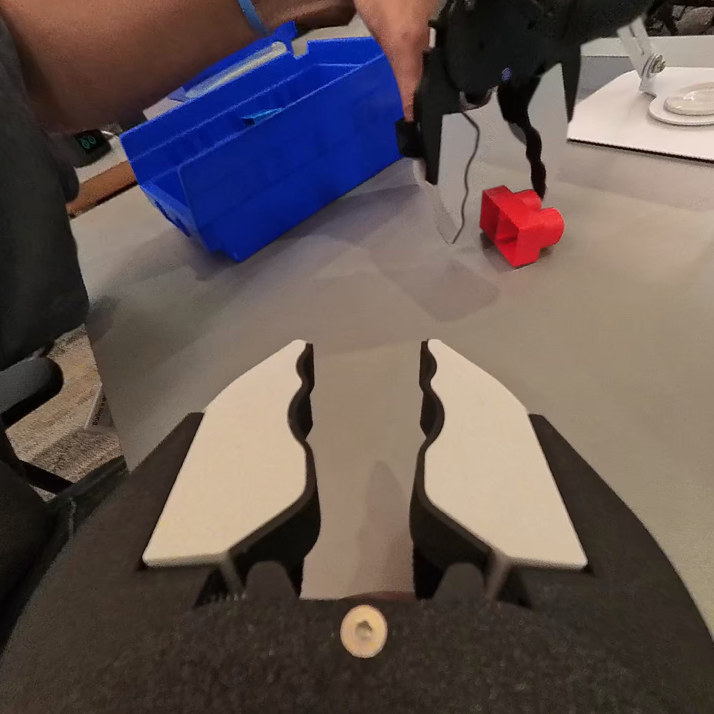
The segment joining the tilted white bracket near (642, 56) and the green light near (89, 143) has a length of 83 cm.
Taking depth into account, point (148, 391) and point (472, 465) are 30 cm apart.
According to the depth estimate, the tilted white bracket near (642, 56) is 37 cm from the camera.
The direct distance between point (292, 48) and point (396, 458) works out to 109 cm.
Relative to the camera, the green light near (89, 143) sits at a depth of 71 cm.
